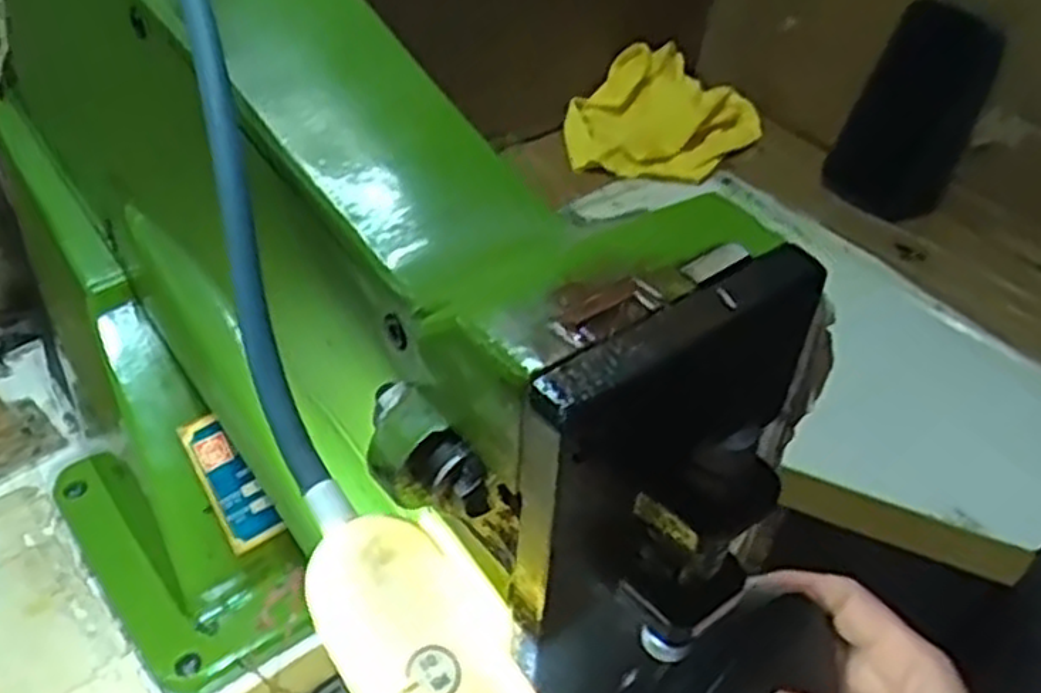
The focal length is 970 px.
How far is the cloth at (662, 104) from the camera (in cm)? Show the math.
Endpoints: (562, 125), (761, 124)
Physical size ≈ 18.5 cm
Size in pixels = √((761 - 562)² + (125 - 124)²) = 199 px
Distance from the camera = focal length · physical size / size in pixels = 970 · 18.5 / 199 = 90.2 cm
